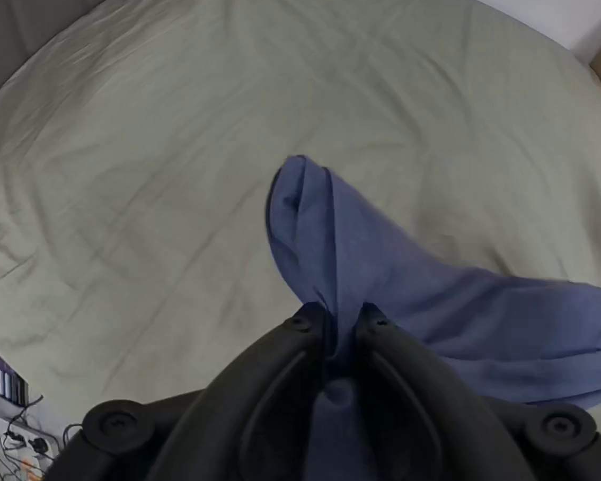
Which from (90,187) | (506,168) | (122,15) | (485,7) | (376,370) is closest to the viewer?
(376,370)

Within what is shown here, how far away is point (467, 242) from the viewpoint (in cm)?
28.5

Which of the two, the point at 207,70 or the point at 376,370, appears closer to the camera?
the point at 376,370

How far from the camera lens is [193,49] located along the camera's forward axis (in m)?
0.36

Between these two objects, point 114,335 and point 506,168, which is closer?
point 114,335

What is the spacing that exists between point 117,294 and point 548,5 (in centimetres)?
133.8

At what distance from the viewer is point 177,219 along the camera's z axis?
26.5cm

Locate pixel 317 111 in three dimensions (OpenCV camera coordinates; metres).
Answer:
(0.018, -0.153, 0.335)

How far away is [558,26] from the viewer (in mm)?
603

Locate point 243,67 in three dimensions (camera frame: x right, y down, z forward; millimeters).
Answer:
(-84, -228, 355)

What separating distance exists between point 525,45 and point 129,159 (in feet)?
3.11

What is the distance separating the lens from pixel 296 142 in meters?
0.31

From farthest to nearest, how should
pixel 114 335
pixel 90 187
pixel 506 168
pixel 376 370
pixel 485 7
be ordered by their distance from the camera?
pixel 485 7
pixel 506 168
pixel 90 187
pixel 114 335
pixel 376 370

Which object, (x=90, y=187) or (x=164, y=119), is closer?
(x=90, y=187)

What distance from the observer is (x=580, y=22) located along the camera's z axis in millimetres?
543

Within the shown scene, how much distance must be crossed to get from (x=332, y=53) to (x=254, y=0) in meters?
0.22

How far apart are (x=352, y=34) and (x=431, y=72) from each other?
15.1cm

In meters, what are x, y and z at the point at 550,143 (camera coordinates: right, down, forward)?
(0.427, -0.146, 0.373)

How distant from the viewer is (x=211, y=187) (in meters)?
0.28

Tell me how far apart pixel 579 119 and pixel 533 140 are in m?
0.26

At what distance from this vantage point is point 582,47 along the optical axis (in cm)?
62.2

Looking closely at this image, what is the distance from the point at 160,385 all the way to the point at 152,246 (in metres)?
0.12

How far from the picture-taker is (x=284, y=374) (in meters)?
0.08
